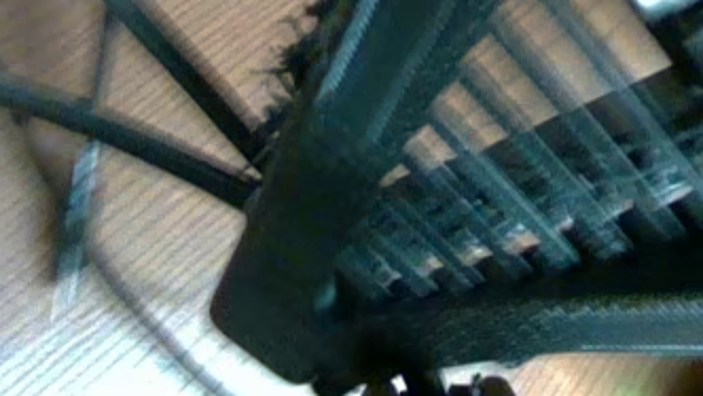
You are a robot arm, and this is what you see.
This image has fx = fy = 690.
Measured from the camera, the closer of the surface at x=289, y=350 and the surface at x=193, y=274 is the surface at x=289, y=350.
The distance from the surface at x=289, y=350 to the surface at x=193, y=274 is 19.1 centimetres.
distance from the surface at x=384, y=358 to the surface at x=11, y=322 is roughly 20.0 centimetres
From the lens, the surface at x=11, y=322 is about 24.5 centimetres away.
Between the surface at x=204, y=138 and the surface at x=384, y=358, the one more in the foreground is the surface at x=384, y=358.
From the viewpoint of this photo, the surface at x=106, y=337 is 25.7 centimetres away.
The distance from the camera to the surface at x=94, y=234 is 25.6 centimetres.
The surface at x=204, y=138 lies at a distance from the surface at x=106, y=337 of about 8.0 centimetres.
